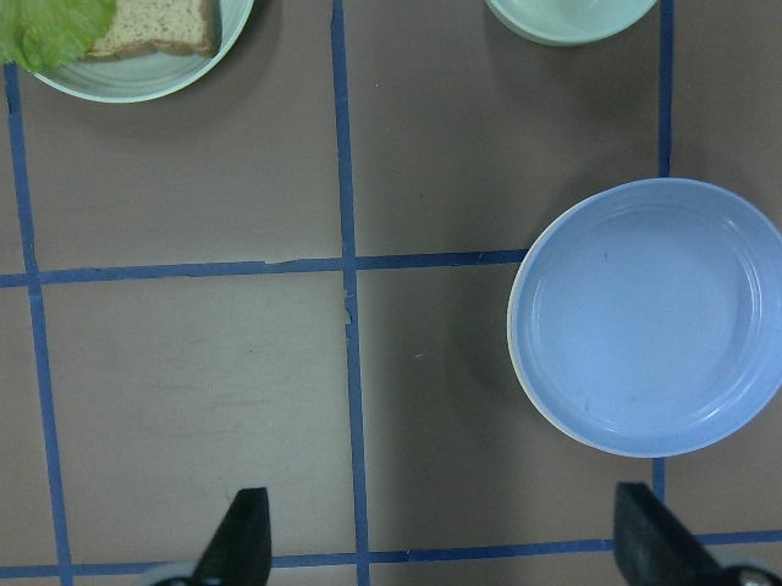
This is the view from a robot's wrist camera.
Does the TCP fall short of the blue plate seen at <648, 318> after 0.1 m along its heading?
yep
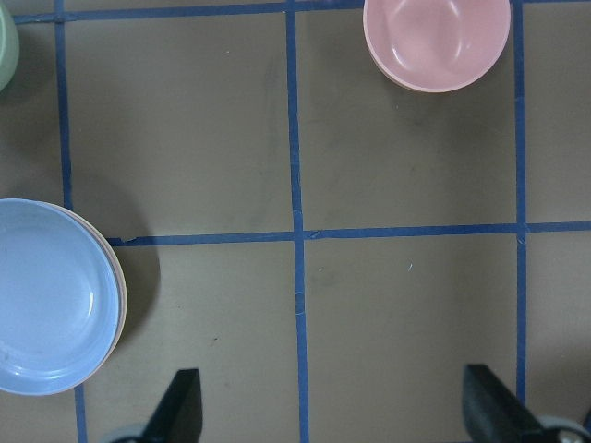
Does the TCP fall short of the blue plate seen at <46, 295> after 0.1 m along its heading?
yep
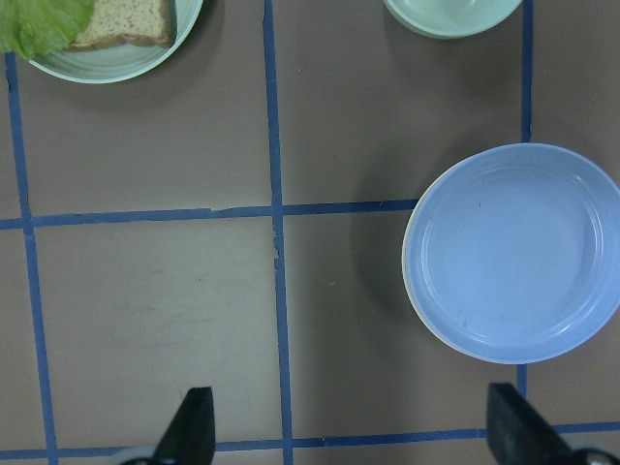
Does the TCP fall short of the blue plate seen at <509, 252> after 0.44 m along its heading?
nope
